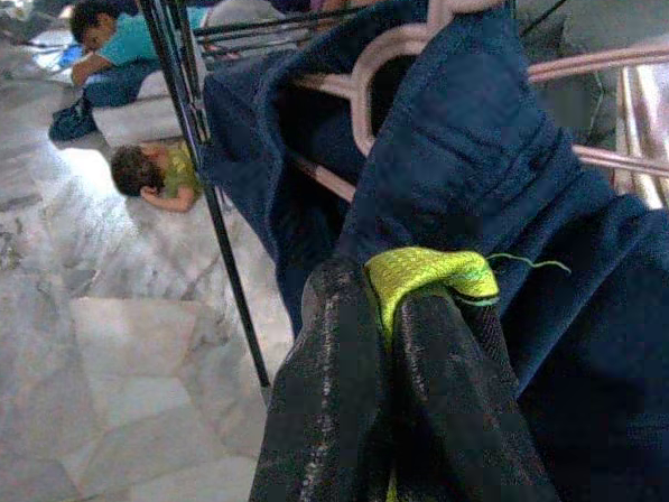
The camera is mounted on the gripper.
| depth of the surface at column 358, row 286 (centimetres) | 7.5 |
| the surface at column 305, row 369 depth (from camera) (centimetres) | 6.2 |
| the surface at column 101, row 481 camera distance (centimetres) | 77.5 |
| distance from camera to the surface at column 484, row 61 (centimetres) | 12.7 |
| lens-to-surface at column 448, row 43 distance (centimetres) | 12.8 |
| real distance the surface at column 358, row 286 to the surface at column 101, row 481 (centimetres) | 89.2 |
